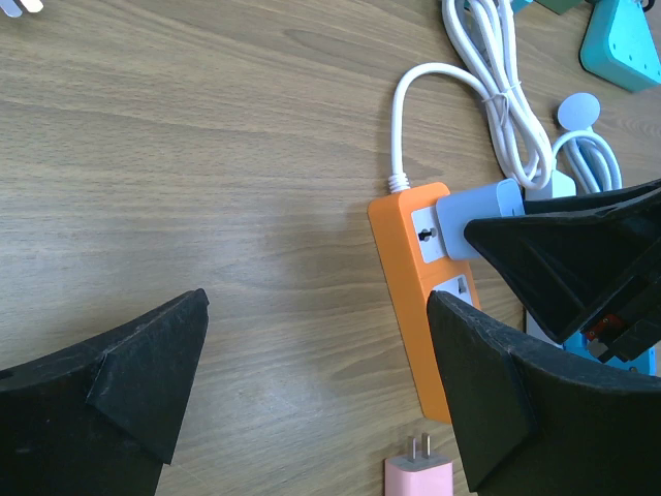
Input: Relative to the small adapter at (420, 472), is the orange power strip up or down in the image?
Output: up
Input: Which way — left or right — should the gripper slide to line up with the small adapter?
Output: right
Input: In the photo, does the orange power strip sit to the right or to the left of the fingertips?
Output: right
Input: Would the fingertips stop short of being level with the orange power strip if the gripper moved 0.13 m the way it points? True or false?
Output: False
